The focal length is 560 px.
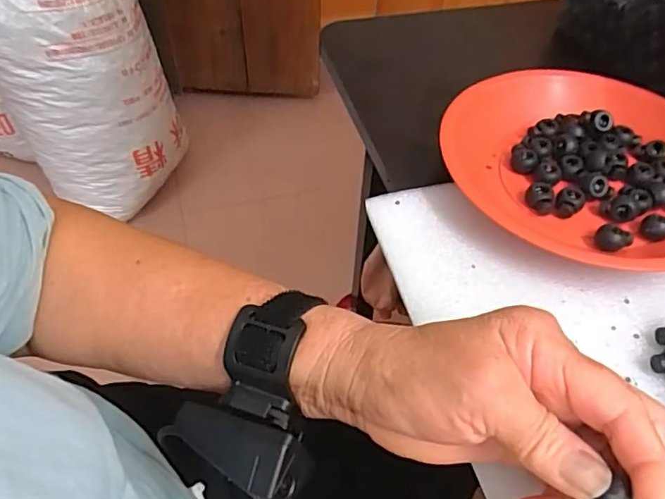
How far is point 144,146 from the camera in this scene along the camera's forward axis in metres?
1.207

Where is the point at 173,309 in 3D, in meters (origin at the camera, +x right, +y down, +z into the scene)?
(-0.082, 0.031, 0.290)

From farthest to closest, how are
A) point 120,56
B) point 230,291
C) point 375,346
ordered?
point 120,56, point 230,291, point 375,346

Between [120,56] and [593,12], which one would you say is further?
[120,56]

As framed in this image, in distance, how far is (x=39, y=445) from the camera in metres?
0.214

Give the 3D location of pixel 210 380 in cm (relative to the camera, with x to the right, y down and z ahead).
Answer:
(-6.4, 7.0, 29.7)

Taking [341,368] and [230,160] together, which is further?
[230,160]

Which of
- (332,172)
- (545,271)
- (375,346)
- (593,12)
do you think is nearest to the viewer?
(375,346)

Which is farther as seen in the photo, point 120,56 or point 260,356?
point 120,56

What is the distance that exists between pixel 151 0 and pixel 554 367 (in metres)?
1.507

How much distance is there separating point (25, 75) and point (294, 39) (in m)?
0.723

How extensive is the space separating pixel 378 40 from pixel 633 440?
424mm

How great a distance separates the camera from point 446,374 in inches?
8.63

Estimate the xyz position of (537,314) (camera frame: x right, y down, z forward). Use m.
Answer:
(0.086, 0.027, 0.231)

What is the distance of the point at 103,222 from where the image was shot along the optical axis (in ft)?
1.086

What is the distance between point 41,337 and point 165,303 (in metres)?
0.078

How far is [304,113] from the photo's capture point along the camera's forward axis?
161.1 cm

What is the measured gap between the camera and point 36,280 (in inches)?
11.77

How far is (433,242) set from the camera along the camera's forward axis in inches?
13.80

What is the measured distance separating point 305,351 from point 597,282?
0.611 ft

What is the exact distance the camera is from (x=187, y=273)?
0.976ft

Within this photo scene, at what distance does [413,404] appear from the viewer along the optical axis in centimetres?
22.7

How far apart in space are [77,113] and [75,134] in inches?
2.37
